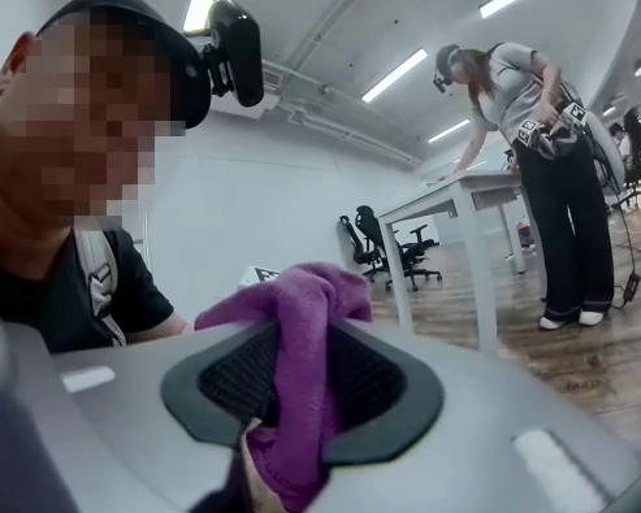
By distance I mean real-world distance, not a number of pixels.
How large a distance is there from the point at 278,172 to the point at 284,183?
0.20m

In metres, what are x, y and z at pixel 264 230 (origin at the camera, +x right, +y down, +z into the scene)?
(-0.708, -0.320, 2.417)

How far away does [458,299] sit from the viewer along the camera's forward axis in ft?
4.53

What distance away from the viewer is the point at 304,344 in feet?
0.34

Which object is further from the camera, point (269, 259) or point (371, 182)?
point (371, 182)

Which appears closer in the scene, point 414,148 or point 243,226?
point 243,226

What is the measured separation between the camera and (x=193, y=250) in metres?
1.87

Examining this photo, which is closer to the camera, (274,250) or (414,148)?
(274,250)

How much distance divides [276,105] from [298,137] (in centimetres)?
76.6

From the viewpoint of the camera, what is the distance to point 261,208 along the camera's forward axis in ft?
7.97

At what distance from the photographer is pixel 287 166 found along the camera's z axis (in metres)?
2.76

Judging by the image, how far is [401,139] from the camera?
4576mm

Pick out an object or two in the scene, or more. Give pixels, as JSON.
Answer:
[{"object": "cloth", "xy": [308, 298]}]

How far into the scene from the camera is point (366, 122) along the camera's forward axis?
3.80 metres

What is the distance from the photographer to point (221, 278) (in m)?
2.04

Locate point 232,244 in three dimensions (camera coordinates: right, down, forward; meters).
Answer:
(-1.018, -0.114, 2.145)

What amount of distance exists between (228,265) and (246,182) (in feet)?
3.62

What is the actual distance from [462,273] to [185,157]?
11.443 ft
